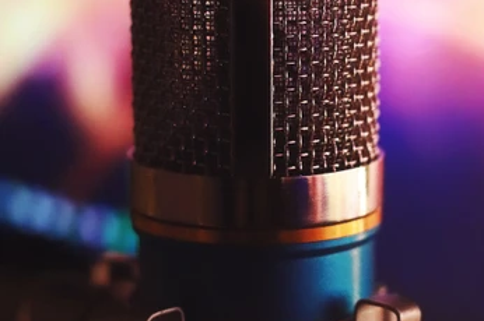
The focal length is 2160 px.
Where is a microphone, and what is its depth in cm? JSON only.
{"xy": [259, 133], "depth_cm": 41.5}
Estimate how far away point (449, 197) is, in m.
0.55
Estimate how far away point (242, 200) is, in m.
0.42
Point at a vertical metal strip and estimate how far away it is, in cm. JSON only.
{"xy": [251, 62], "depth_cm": 41.2}
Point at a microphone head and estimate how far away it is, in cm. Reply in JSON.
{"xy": [253, 13], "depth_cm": 40.9}
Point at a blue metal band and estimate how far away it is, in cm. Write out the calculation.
Pixel: (260, 281)
Edges: (143, 281), (372, 284)
Size in the image = √((372 − 143)² + (284 − 281)²) = 229 px
Actual size ≈ 4.5 cm
Depth = focal length × actual size ÷ size in the image = 2160 × 4.5 ÷ 229 = 42.4 cm
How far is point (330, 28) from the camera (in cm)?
42.1
